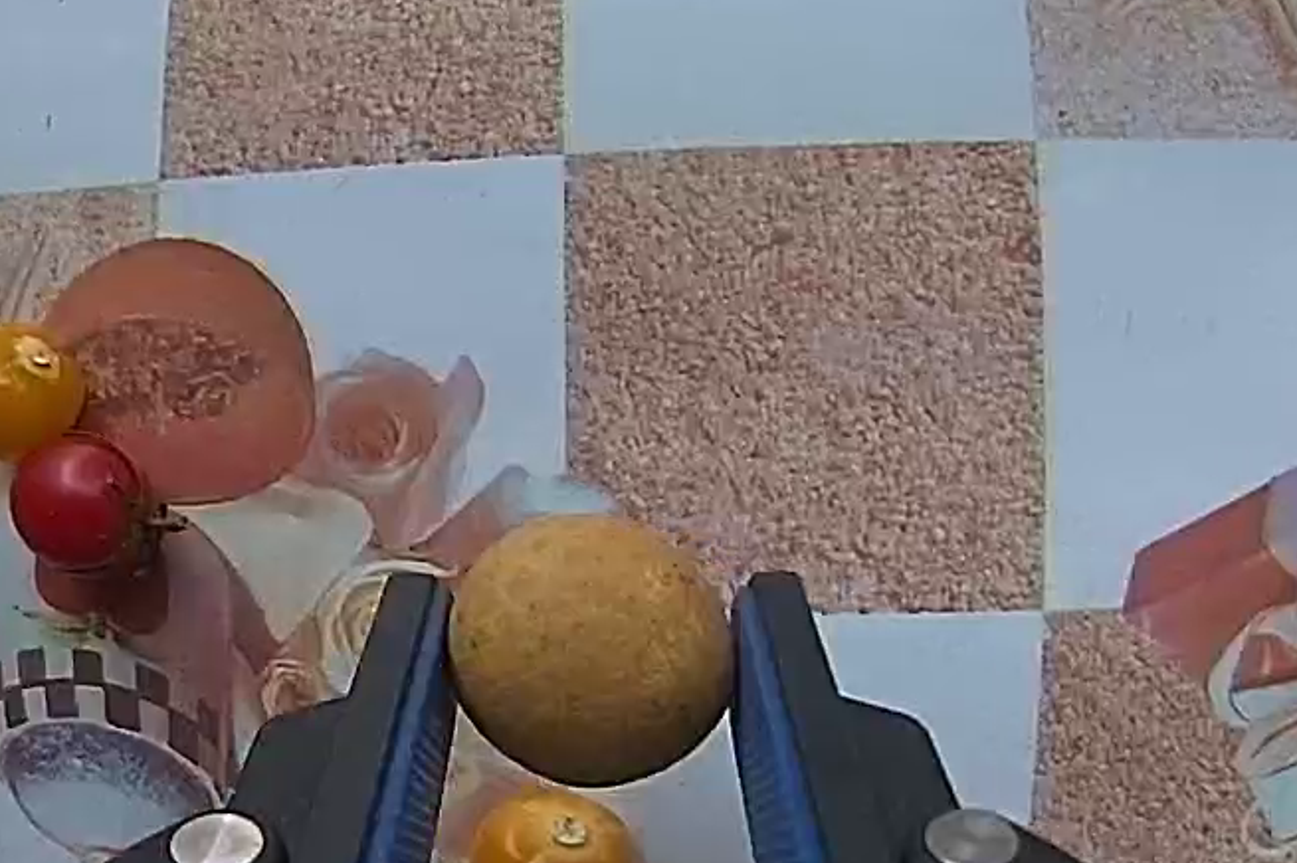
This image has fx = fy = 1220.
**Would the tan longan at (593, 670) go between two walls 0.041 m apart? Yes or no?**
Yes.

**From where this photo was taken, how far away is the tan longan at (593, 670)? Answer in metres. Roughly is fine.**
0.10 m.

